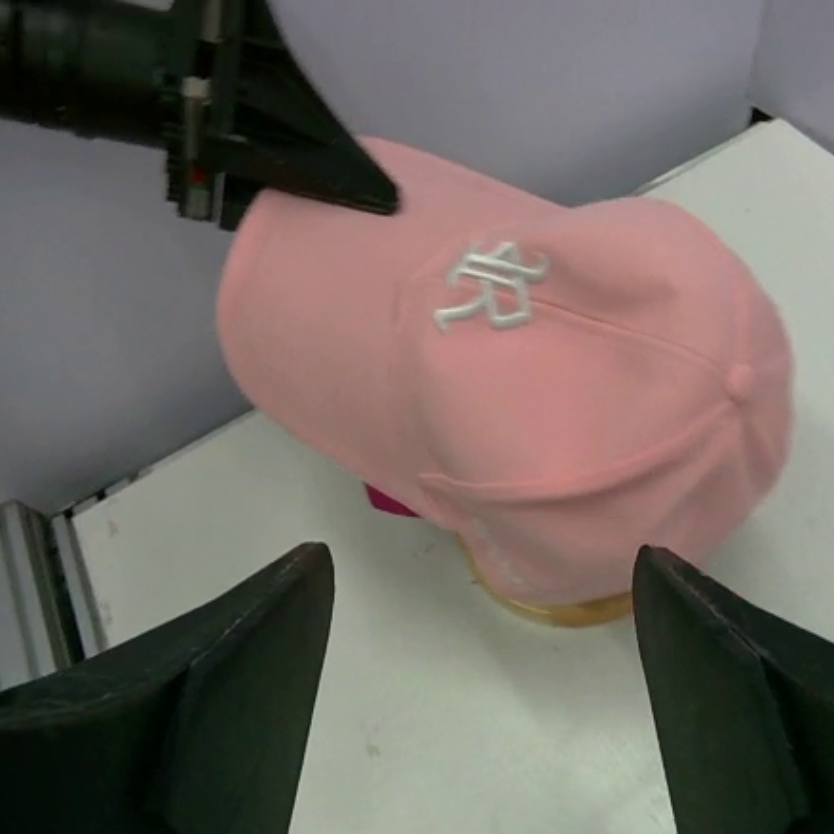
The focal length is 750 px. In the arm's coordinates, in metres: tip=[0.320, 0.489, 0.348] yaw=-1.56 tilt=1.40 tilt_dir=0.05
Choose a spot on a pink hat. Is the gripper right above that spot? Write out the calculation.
Pink hat: pixel (555, 379)
Spot straight below the gripper: (580, 770)
Gap right in the picture: about 0.014 m (as if seen from straight overhead; perspective puts the point's pixel left of the landing spot)
Gap up in the picture: about 0.106 m
Picture right, in the arm's axes = (cos(yaw), sin(yaw)) = (cos(-1.56), sin(-1.56)) = (0.011, -1.000)
Picture up, in the arm's axes = (-sin(yaw), cos(yaw)) = (1.000, 0.011)
Move = gap right * picture right + gap up * picture up = 0.014 * (0.011, -1.000) + 0.106 * (1.000, 0.011) = (0.106, -0.013) m
Goal = tip + move = (0.320, 0.489) + (0.106, -0.013) = (0.426, 0.476) m
Distance to move = sqrt(0.106^2 + (-0.013)^2) = 0.107 m
Lined up (within 0.02 m)? 0.107 >= 0.02, so no
